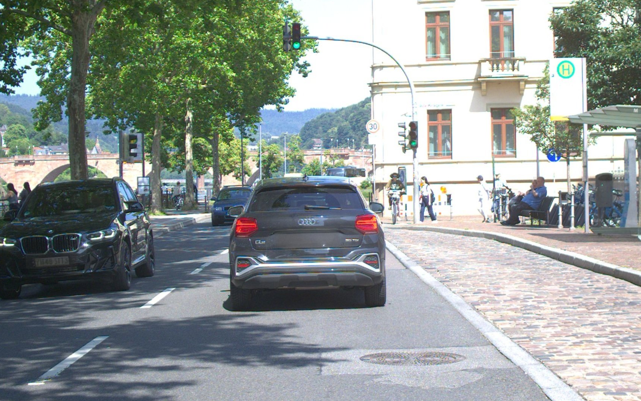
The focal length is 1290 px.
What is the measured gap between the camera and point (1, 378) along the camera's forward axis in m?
10.2

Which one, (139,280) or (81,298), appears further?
(139,280)

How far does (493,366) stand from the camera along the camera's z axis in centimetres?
1005

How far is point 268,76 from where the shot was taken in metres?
58.9

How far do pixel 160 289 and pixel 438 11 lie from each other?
38231mm

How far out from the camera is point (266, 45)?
59.5 meters

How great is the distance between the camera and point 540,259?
2147 cm

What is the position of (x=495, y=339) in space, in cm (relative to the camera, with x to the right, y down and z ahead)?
(158, 124, 1164)

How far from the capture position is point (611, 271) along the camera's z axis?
1798 cm

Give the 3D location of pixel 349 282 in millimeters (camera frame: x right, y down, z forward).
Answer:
(312, 865, 13703)

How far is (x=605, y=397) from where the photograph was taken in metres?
8.32

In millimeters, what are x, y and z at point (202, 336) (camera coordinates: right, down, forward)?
(-1129, 1292, 12411)

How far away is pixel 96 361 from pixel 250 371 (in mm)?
1694

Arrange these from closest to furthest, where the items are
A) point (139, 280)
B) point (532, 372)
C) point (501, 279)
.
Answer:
point (532, 372) < point (501, 279) < point (139, 280)

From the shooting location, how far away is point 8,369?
35.6ft

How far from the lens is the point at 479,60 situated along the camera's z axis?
5455cm

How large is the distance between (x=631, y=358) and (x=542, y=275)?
26.8 feet

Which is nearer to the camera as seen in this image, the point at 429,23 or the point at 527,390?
the point at 527,390

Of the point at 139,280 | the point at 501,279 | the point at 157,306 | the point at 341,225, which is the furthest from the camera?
the point at 139,280

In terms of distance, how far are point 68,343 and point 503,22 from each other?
4435cm

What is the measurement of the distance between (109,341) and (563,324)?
434 cm

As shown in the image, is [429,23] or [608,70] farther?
[429,23]

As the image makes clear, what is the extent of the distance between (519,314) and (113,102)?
50793 mm
